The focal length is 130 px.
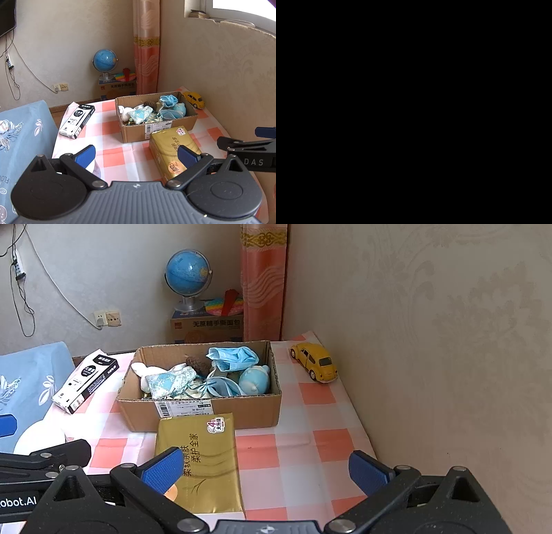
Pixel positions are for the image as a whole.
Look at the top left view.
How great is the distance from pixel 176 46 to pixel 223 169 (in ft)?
2.318

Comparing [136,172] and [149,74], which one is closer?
[136,172]

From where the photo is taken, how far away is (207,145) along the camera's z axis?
0.331 m

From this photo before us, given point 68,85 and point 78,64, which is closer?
point 78,64

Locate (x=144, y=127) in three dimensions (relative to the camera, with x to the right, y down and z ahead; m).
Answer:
(0.021, 0.029, 0.319)

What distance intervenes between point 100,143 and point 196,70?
48.3 centimetres

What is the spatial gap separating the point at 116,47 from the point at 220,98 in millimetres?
1024

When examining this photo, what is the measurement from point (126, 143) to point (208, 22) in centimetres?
52.0

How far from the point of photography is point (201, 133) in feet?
1.219

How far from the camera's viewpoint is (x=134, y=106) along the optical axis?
1.406 ft

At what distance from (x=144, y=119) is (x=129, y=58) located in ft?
3.280

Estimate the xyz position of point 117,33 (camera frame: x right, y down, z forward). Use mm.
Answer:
(-171, -756, 995)

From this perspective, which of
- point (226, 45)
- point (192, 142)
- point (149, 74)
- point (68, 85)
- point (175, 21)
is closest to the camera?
point (192, 142)

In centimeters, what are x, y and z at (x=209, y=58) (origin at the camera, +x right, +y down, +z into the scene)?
(28.1, -22.2, 39.8)

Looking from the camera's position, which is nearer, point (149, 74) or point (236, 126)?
point (236, 126)

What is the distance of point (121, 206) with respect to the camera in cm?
4.2

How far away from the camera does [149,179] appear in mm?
269

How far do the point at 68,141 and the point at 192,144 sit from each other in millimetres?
346

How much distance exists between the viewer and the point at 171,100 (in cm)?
38.3

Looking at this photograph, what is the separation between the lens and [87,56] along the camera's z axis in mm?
1056

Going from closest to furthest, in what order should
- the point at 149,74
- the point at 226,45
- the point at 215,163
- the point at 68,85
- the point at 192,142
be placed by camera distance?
1. the point at 215,163
2. the point at 192,142
3. the point at 226,45
4. the point at 149,74
5. the point at 68,85

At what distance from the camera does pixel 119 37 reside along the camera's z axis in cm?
102.3

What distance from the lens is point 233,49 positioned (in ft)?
0.908
